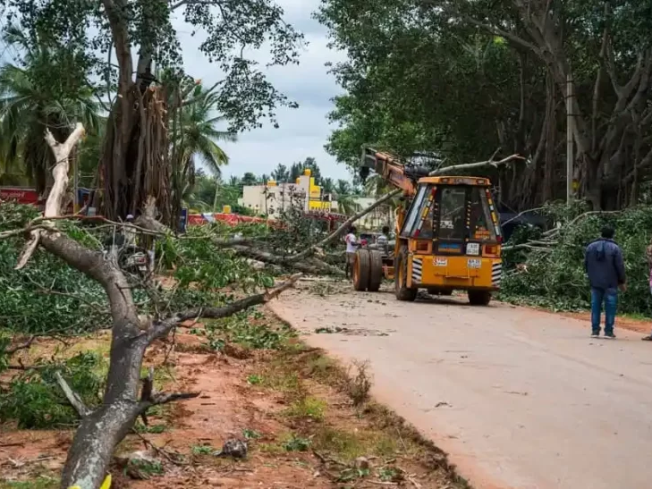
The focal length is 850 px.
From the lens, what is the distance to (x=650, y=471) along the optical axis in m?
5.66

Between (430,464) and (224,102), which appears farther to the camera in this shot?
(224,102)

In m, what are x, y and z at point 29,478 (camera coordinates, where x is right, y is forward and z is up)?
(-1.88, 5.42, -1.49)

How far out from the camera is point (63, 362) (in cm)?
833

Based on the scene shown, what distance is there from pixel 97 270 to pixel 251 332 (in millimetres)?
4194

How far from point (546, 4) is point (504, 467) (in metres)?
19.3

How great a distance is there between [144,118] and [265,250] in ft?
13.7

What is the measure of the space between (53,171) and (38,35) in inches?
396

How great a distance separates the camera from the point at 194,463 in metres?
5.87

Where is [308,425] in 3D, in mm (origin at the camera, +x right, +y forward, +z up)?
(-152, 7264, -1551)

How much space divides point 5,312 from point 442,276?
10894 mm

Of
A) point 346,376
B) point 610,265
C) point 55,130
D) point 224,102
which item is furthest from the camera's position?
point 55,130

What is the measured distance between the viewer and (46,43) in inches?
785

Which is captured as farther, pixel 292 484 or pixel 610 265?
pixel 610 265

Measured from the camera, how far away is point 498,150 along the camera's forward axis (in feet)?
92.7

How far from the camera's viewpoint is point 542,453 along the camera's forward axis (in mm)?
6057

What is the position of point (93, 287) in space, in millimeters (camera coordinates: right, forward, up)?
(-2797, 10258, -516)

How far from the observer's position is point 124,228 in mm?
8797

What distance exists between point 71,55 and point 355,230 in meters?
9.25

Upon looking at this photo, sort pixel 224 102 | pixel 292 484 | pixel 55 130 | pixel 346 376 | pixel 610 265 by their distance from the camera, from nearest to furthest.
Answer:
pixel 292 484 < pixel 346 376 < pixel 610 265 < pixel 224 102 < pixel 55 130

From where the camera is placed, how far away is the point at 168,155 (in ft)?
62.3

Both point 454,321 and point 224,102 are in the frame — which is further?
point 224,102

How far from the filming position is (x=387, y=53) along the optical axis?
87.3ft
